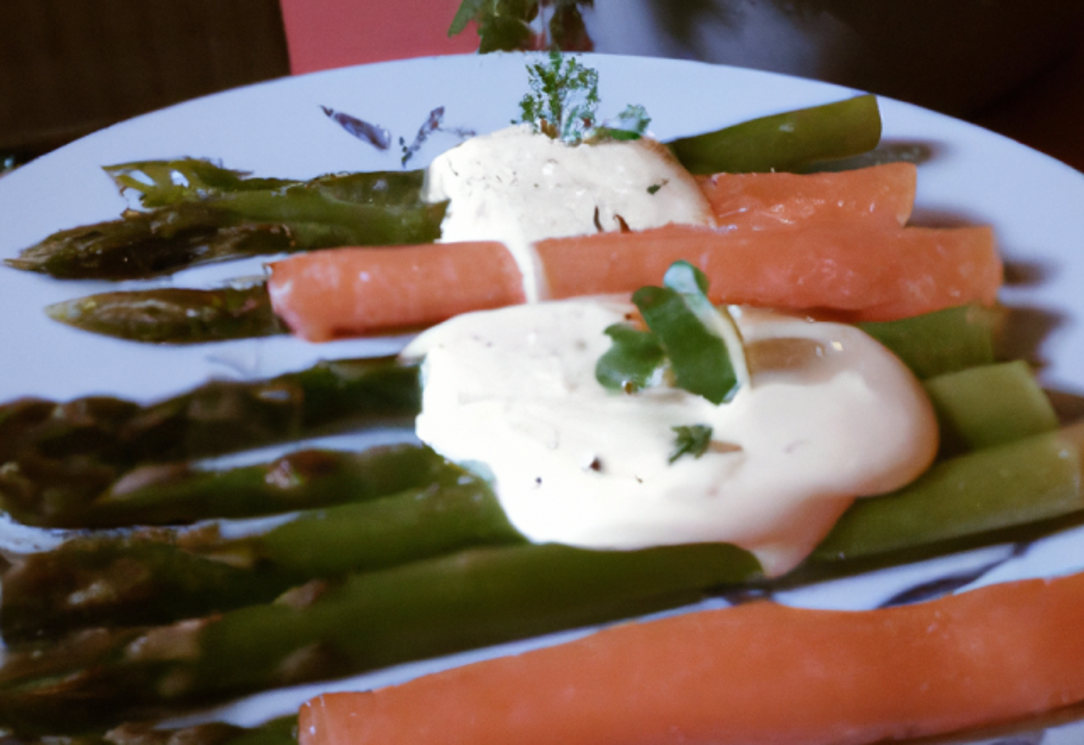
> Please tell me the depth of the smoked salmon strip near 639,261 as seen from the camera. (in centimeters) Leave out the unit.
20.3
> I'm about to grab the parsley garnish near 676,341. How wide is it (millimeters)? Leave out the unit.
21
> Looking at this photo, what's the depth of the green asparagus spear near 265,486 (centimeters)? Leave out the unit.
17.4
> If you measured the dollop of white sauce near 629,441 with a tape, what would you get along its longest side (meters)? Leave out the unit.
0.078
